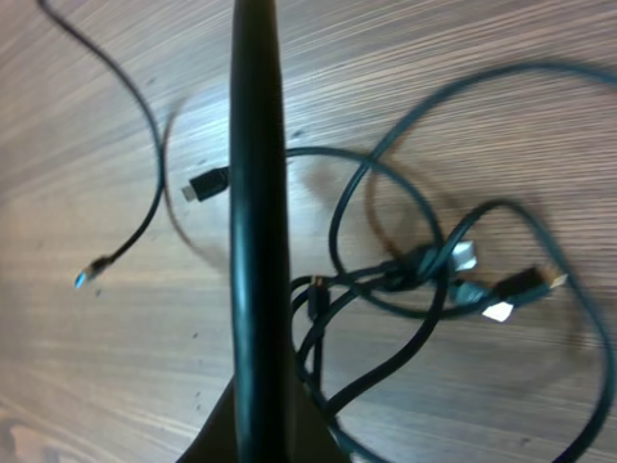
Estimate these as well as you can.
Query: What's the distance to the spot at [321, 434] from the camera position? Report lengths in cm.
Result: Maybe 6 centimetres.
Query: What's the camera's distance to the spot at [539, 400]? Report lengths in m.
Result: Roughly 0.25 metres from the viewpoint.
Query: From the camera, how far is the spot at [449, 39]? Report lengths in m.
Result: Approximately 0.24 metres.
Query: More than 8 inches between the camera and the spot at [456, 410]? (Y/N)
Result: Y
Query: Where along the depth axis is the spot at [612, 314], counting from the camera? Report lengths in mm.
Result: It's 226 millimetres away.
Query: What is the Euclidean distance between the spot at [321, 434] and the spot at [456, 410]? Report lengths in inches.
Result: Straight line: 9 inches.
